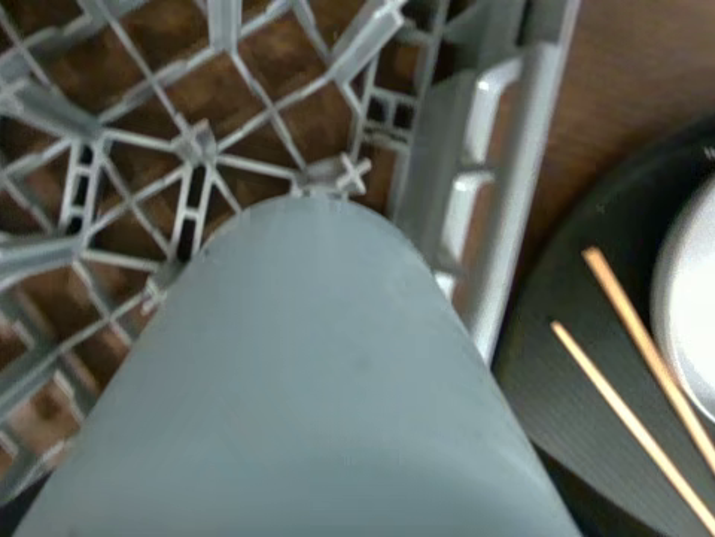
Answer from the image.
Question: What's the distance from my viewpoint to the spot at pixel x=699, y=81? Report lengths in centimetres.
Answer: 30.1 cm

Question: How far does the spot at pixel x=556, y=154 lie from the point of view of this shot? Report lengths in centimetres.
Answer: 28.2 cm

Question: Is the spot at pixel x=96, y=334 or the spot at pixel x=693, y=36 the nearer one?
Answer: the spot at pixel x=96, y=334

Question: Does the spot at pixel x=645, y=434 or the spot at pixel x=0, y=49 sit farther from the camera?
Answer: the spot at pixel x=645, y=434

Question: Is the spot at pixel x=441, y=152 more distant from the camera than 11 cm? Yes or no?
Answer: yes

